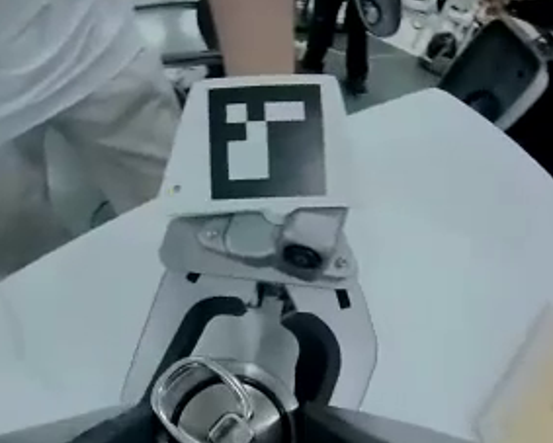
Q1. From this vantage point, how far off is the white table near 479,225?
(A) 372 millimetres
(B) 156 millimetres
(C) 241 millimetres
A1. A

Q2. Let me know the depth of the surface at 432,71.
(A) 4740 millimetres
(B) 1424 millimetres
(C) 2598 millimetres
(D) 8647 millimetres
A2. C

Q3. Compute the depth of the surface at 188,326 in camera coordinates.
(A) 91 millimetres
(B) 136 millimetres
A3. B

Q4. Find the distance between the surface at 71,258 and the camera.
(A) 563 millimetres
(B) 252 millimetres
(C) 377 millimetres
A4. B

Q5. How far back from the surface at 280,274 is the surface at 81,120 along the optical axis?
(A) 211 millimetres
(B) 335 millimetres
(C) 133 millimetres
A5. A

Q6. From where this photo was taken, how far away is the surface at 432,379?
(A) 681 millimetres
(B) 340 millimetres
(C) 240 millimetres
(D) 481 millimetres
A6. C

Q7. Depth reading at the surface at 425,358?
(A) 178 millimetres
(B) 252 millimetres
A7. B

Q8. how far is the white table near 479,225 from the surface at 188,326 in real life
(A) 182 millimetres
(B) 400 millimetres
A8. B

